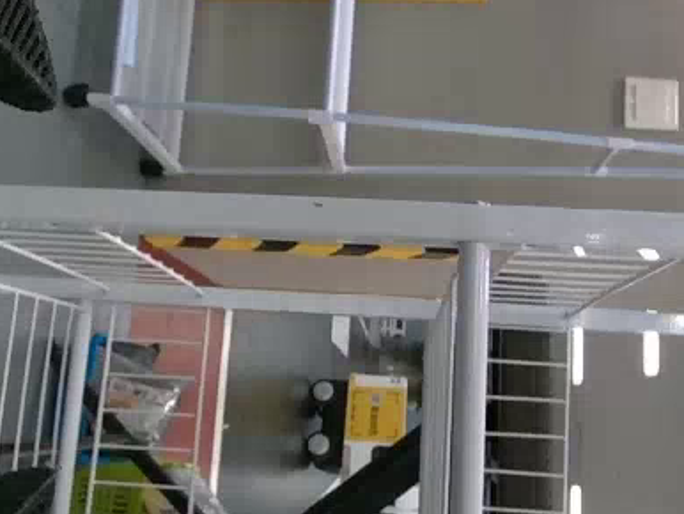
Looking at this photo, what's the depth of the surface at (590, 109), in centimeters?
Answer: Somewhere near 160.9 cm.
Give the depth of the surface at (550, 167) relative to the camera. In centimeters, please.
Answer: Looks like 157.4 cm.
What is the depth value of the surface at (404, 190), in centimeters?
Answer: It's roughly 160.2 cm from the lens.
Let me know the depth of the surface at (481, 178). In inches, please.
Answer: Its depth is about 62.6 in.
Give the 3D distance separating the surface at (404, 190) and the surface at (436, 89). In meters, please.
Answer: 0.261 m or so.
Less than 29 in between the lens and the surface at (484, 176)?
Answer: no
